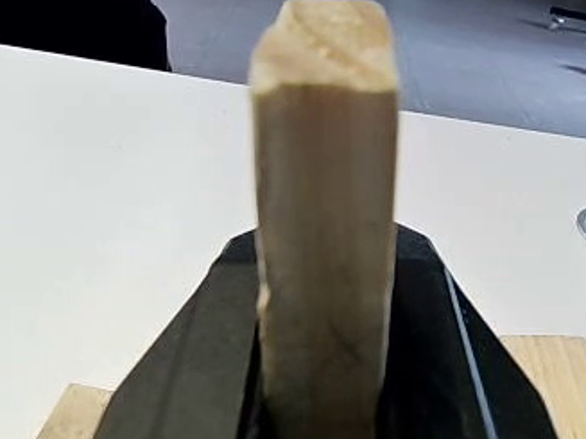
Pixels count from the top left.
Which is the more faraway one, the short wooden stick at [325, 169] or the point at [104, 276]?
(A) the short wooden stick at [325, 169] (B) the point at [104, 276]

(B) the point at [104, 276]

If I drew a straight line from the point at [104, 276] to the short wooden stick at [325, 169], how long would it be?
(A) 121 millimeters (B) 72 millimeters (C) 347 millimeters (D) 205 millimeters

(D) 205 millimeters

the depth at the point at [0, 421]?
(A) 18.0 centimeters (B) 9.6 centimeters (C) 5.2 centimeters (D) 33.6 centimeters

(A) 18.0 centimeters

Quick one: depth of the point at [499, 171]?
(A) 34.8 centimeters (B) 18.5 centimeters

(A) 34.8 centimeters

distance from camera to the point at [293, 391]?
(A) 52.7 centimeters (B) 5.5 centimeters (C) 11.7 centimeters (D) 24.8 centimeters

(B) 5.5 centimeters

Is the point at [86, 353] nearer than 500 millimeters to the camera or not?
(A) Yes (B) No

(A) Yes

